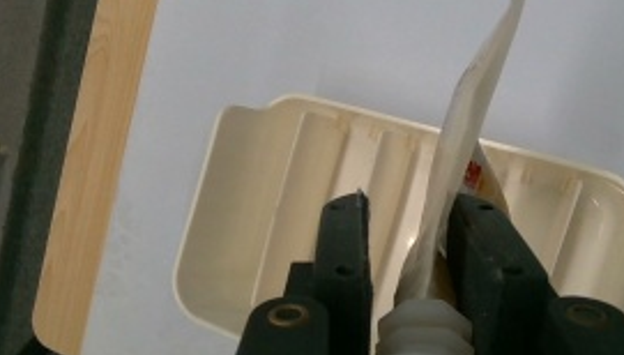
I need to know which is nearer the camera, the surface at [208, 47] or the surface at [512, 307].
The surface at [512, 307]
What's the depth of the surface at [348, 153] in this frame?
346 mm
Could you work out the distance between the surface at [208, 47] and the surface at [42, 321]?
307 mm
